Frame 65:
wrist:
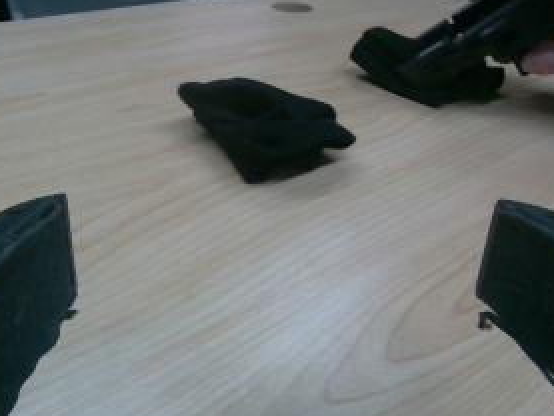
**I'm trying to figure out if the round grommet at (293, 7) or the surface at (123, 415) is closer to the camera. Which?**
the surface at (123, 415)

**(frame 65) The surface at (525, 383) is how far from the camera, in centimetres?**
approximately 15.5cm

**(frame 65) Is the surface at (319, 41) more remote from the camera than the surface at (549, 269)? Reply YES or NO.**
YES

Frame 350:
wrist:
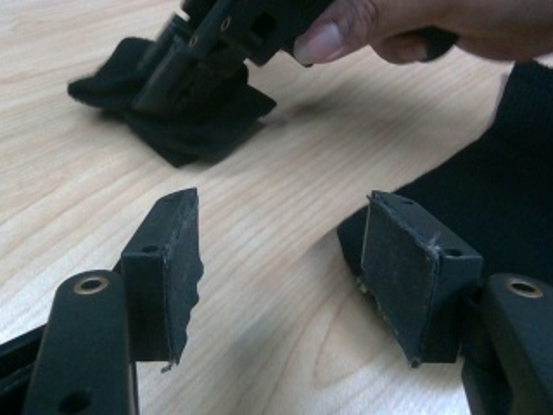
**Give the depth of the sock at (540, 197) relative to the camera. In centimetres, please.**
approximately 20.1cm

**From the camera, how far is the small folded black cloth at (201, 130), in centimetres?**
approximately 18.1cm

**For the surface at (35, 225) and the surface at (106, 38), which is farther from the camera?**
the surface at (106, 38)

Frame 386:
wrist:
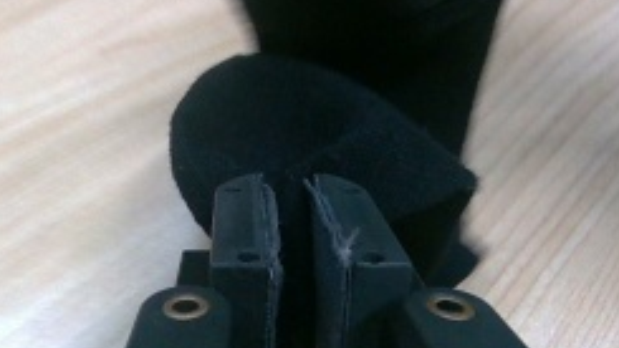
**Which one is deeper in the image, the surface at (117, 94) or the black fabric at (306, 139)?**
the surface at (117, 94)

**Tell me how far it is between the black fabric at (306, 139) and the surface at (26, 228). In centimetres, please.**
approximately 9.7cm

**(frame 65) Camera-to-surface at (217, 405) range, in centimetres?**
approximately 13.6cm

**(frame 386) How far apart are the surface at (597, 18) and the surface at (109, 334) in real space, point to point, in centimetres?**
approximately 24.8cm

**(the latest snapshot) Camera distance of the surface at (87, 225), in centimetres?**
approximately 16.2cm

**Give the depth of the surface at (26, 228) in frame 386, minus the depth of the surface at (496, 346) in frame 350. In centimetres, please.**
9.2cm

